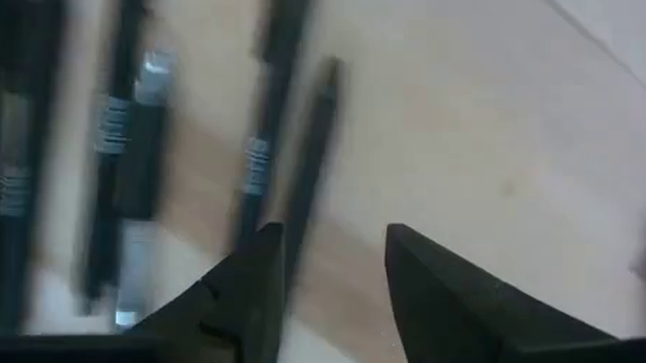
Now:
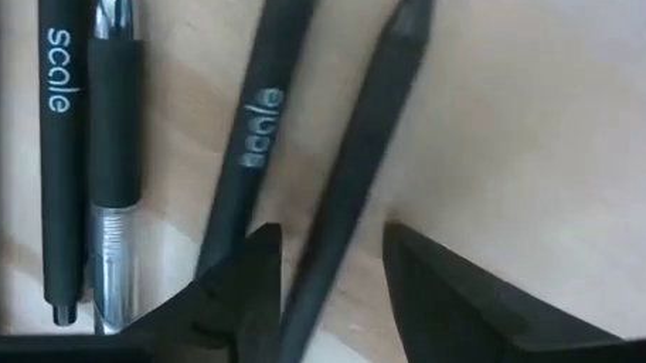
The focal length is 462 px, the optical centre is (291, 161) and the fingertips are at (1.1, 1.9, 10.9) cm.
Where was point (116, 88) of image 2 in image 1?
[149, 137]
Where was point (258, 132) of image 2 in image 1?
[254, 169]
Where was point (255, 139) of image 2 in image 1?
[252, 174]
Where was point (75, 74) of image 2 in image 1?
[120, 127]
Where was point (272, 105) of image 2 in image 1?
[261, 153]
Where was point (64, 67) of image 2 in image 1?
[114, 123]
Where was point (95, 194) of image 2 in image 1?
[125, 210]
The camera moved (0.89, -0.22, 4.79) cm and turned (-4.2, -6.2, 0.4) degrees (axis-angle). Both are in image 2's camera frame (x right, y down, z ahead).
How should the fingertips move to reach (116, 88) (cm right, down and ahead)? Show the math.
Same point in image 1: (149, 137)
Lens distortion: small
Without the rotation = (149, 137) rotated by (4.2, 6.2, -0.4) degrees = (201, 105)
Shift in x = 201 - 116 = 85 px
Pixels from centre = 201 - 291 = -90 px
Depth = (focal length · move right - pixels from centre · move ahead) / shift = (462 · 0.89 - (-90) · 4.79) / 85 = (411.18 - (-431.1)) / 85 = 842.28 / 85 = 9.9 cm
Right of the camera = (x - centre x) · depth / focal length = (116 - 291) · 9.9 / 462 = -3.8 cm
Down from the camera = (y - centre y) · depth / focal length = (88 - 161) · 9.9 / 462 = -1.6 cm
From the fingertips = (right, down, depth) - fingertips = (-3.8, -1.6, 9.9) - (1.1, 1.9, 10.9) = (-4.9, -3.5, -1.0) cm
Between the fingers? no
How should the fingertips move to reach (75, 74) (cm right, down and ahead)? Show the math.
Same point in image 1: (120, 127)
Lens distortion: small
Without the rotation = (120, 127) rotated by (4.2, 6.2, -0.4) degrees = (173, 95)
Shift in x = 173 - 75 = 98 px
Pixels from centre = 173 - 291 = -118 px
Depth = (focal length · move right - pixels from centre · move ahead) / shift = (462 · 0.89 - (-118) · 4.79) / 98 = (411.18 - (-565.22)) / 98 = 976.4 / 98 = 10.0 cm
Right of the camera = (x - centre x) · depth / focal length = (75 - 291) · 10.0 / 462 = -4.7 cm
Down from the camera = (y - centre y) · depth / focal length = (74 - 161) · 10.0 / 462 = -1.9 cm
From the fingertips = (right, down, depth) - fingertips = (-4.7, -1.9, 10.0) - (1.1, 1.9, 10.9) = (-5.8, -3.8, -0.9) cm
Between the fingers? no
